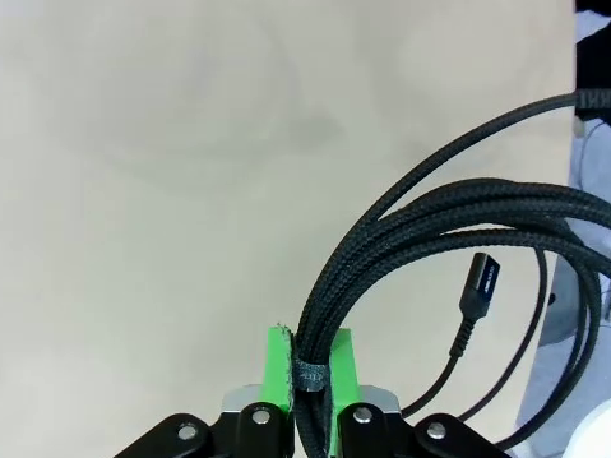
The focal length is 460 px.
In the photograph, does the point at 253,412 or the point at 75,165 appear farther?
the point at 75,165

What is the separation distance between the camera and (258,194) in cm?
29.0

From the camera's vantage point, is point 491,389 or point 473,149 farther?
point 491,389

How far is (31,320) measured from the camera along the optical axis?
0.290 meters

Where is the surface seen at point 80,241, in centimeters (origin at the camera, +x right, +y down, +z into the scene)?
(-14.7, 0.7, 27.8)

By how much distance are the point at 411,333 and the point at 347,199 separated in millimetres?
124

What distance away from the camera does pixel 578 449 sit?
0.479 metres

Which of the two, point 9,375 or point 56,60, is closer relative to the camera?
point 56,60

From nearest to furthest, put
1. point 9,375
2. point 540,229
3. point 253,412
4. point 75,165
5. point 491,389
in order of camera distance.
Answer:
point 253,412
point 540,229
point 75,165
point 9,375
point 491,389

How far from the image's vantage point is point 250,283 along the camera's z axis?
310 mm

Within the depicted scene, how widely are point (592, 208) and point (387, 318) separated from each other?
236 millimetres

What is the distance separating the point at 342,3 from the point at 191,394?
29.7 centimetres

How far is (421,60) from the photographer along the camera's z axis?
27.8cm

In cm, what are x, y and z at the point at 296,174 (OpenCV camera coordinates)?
(-0.6, -3.5, 28.9)

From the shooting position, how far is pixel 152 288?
0.298 metres

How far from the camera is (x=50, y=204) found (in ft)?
0.874

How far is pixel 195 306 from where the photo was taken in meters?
0.308

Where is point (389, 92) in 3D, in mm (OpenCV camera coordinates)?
(54, -87, 282)

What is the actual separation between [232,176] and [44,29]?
15.3 centimetres

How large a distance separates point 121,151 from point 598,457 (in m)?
0.684

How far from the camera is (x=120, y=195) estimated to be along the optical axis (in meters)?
0.274

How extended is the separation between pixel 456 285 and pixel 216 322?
0.181 meters

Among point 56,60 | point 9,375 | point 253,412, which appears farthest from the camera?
point 9,375
